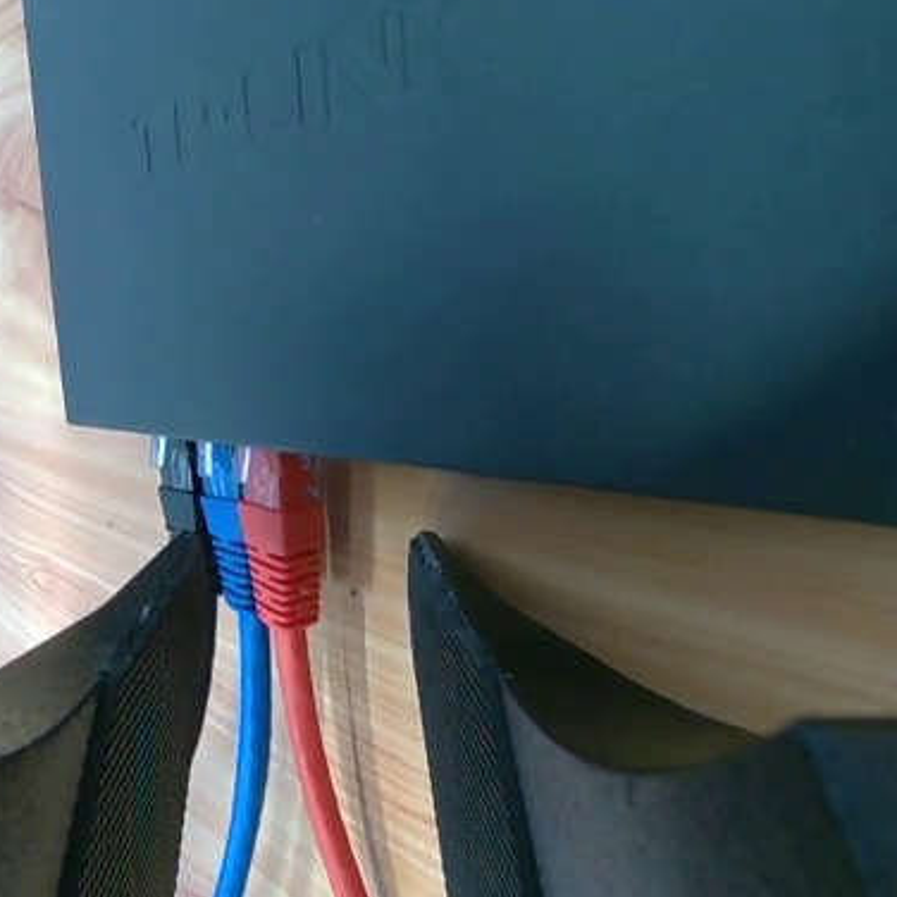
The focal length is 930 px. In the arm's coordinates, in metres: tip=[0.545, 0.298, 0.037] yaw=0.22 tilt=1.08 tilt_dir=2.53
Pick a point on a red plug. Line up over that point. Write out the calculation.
Red plug: pixel (282, 523)
Going straight down, the gripper lands at: (382, 544)
Offset right in the image: about -0.006 m
Offset up in the image: about 0.005 m
Image right, in the arm's axes = (cos(yaw), sin(yaw)) = (cos(0.22), sin(0.22)) = (0.976, 0.218)
Image up, in the arm's axes = (-sin(yaw), cos(yaw)) = (-0.218, 0.976)
Move = offset right * image right + offset up * image up = -0.006 * (0.976, 0.218) + 0.005 * (-0.218, 0.976) = (-0.007, 0.004) m
New position = tip + move = (0.545, 0.298) + (-0.007, 0.004) = (0.538, 0.302) m
Distance to move = sqrt((-0.007)^2 + 0.004^2) = 0.008 m
Already lined up (within 0.02 m)? 0.008 < 0.02, so yes
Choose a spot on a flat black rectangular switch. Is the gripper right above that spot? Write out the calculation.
Flat black rectangular switch: pixel (518, 156)
Going straight down, the gripper lands at: (382, 544)
Offset right in the image: about 0.051 m
Offset up in the image: about 0.056 m
Image right, in the arm's axes = (cos(yaw), sin(yaw)) = (cos(0.22), sin(0.22)) = (0.976, 0.218)
Image up, in the arm's axes = (-sin(yaw), cos(yaw)) = (-0.218, 0.976)
Move = offset right * image right + offset up * image up = 0.051 * (0.976, 0.218) + 0.056 * (-0.218, 0.976) = (0.038, 0.066) m
New position = tip + move = (0.545, 0.298) + (0.038, 0.066) = (0.583, 0.364) m
Distance to move = sqrt(0.038^2 + 0.066^2) = 0.076 m
Lined up (within 0.02 m)? 0.076 >= 0.02, so no
